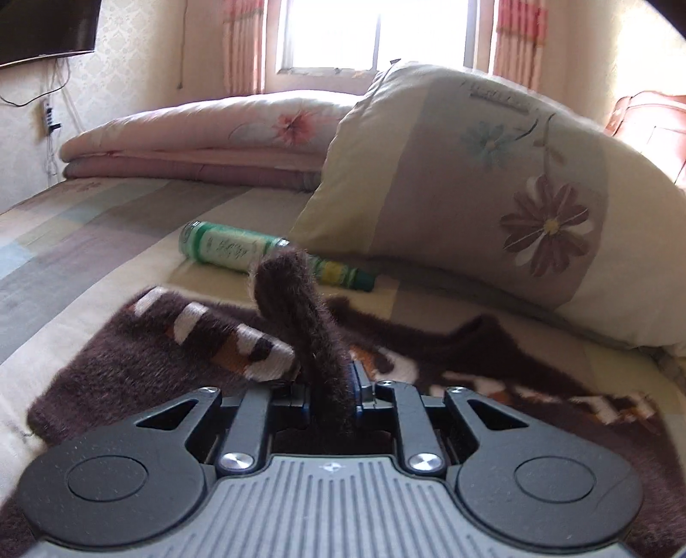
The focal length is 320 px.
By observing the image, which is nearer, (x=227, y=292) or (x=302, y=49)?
(x=227, y=292)

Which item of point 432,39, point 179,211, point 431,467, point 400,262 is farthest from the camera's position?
point 432,39

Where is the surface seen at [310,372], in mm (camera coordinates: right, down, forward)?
(-7, 25, 96)

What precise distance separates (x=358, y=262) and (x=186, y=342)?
21.4cm

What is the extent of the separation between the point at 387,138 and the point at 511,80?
6.280 feet

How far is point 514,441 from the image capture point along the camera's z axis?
58mm

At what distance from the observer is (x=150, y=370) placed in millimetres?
214

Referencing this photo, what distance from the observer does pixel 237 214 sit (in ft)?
1.74

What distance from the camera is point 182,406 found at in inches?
2.99

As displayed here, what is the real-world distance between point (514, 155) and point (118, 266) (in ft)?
1.68

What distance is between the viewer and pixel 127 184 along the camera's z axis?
710mm

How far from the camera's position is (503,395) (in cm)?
21.3

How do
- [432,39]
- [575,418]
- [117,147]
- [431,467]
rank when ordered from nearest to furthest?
1. [431,467]
2. [575,418]
3. [117,147]
4. [432,39]

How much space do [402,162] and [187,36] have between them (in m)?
2.71

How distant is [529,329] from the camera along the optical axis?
306 mm

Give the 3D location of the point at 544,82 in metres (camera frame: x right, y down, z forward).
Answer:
(1.390, -1.373, 1.389)

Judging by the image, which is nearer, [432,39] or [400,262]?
[400,262]

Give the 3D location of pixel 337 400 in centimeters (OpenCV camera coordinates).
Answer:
(0.1, 3.3, 9.3)

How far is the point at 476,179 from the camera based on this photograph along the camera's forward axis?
0.948 feet

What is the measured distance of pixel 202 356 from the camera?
23.3 centimetres

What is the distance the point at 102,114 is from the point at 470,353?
230.2cm

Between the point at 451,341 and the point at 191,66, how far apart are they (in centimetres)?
275.4

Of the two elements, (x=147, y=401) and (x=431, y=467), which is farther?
(x=147, y=401)
